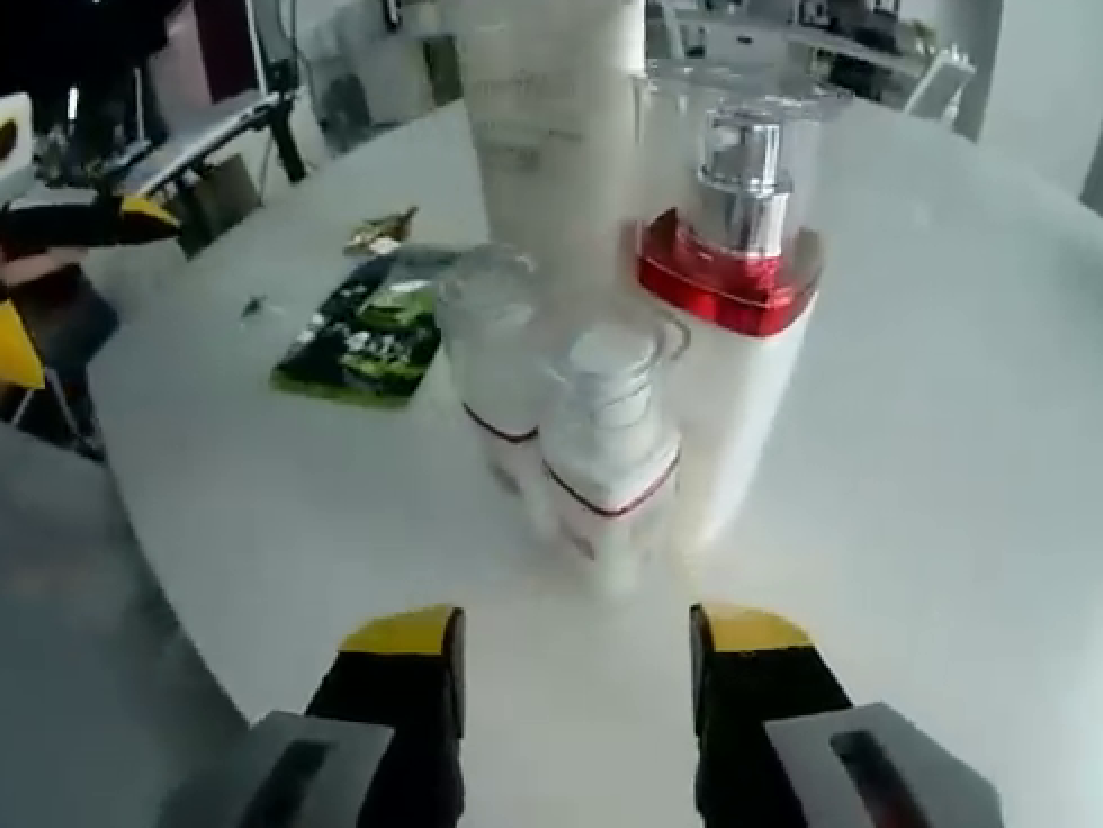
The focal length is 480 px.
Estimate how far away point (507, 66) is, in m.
0.09
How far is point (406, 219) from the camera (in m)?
0.39
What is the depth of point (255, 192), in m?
1.49
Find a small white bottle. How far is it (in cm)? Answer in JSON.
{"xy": [608, 435], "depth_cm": 10.0}
